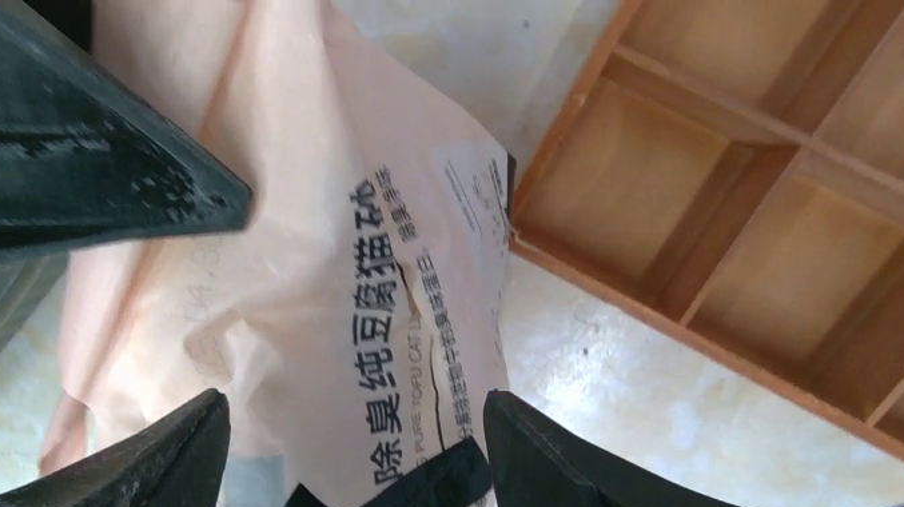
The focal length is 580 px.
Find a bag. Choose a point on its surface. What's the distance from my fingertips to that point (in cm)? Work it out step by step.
Where the fingertips would meet: pixel (360, 403), depth: about 14.9 cm
Bag: pixel (326, 312), depth: about 14.9 cm
Forward = object depth - fingertip depth = 14.9 - 14.9 = 0.0 cm
Right of the fingertips: about -0.9 cm
Down from the fingertips: about -2.3 cm
Total distance = sqrt(forward^2 + right^2 + down^2) = sqrt(0.0^2 + (-0.9)^2 + (-2.3)^2) = 2.5 cm
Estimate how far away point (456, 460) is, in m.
0.17
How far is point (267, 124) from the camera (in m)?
0.14
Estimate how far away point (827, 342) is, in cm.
26.9
